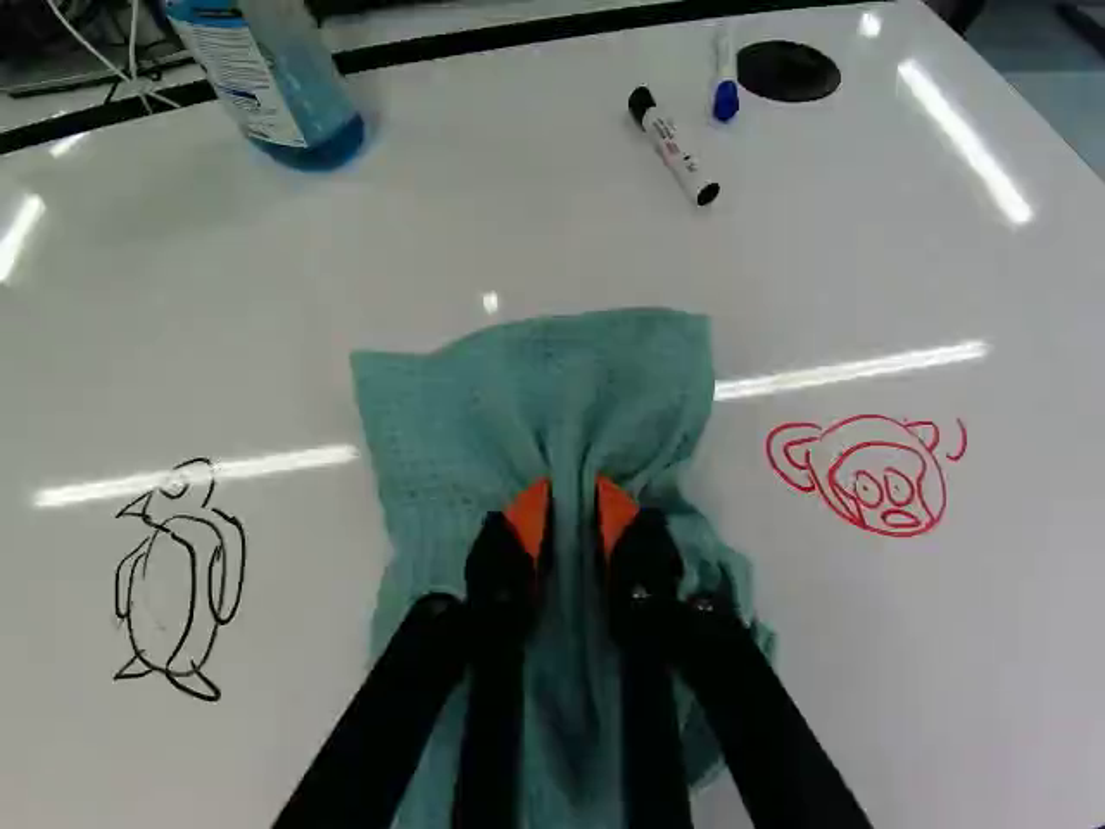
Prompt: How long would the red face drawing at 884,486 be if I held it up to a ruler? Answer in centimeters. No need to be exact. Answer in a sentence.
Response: The estimate for the length of the red face drawing at 884,486 is 9 centimeters.

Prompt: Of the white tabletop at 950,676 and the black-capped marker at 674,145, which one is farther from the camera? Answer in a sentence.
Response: Looking at the black-capped marker at 674,145 and the white tabletop at 950,676, the one further back is the black-capped marker.

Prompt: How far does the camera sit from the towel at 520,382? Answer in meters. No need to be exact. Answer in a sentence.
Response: In this image, the depth of the towel at 520,382 is roughly 0.21 meters.

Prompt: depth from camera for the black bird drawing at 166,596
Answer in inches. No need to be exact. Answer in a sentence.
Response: Along the camera's viewing axis, the black bird drawing at 166,596 is 8 inches out.

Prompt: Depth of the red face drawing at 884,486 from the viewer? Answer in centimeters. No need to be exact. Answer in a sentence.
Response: The distance between the lens and the red face drawing at 884,486 is 21 centimeters.

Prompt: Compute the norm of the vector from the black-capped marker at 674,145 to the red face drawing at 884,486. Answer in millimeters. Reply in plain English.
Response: Straight-line distance, the black-capped marker at 674,145 to the red face drawing at 884,486: 256 millimeters.

